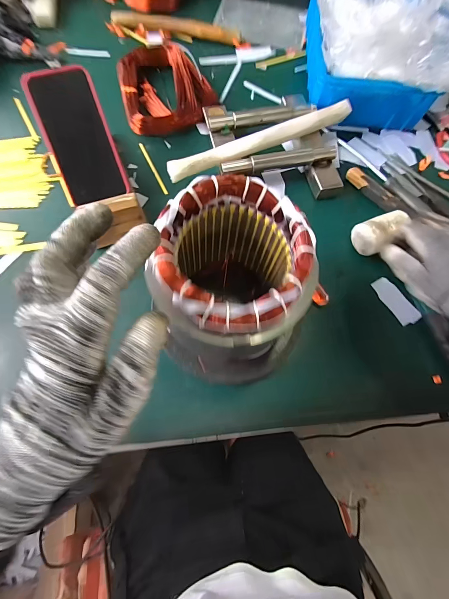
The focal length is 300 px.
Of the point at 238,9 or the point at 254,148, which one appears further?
the point at 238,9

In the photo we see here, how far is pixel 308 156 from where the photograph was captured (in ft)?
1.447

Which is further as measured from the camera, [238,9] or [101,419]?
[238,9]

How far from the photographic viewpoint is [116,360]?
0.515ft

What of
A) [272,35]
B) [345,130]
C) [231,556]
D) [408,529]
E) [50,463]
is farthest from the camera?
[408,529]

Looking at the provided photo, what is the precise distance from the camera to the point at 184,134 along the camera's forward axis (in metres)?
0.501

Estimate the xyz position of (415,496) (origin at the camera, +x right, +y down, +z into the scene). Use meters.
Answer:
(0.621, 0.641, 0.960)

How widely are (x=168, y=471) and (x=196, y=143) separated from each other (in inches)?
21.51

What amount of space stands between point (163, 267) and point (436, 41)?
22.39 inches

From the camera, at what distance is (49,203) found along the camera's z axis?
450 mm

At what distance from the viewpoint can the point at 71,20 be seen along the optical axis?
59.1 centimetres

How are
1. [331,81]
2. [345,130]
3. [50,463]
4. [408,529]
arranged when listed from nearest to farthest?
[50,463] < [331,81] < [345,130] < [408,529]

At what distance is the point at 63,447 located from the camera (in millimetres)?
148

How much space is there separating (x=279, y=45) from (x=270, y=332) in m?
0.619

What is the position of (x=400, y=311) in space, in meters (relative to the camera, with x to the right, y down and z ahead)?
(0.243, 0.017, 0.408)

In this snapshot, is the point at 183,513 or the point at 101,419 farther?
the point at 183,513

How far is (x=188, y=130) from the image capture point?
50.5cm

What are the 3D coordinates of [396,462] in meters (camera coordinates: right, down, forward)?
(0.563, 0.533, 0.964)

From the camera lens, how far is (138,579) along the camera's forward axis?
398mm

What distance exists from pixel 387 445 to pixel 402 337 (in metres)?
0.759

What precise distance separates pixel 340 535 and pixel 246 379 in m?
0.324

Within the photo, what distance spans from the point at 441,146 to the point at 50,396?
649mm

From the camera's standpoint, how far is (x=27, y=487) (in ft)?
0.486
